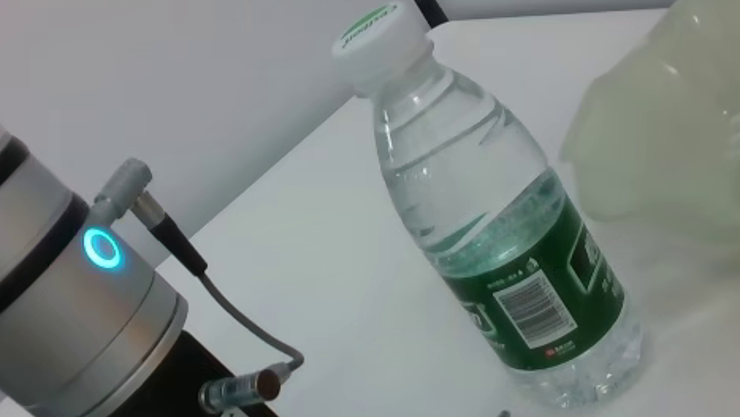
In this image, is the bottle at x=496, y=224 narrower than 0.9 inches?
No.

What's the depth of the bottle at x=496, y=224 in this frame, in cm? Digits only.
35.0

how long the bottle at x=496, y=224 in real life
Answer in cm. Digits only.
18.0

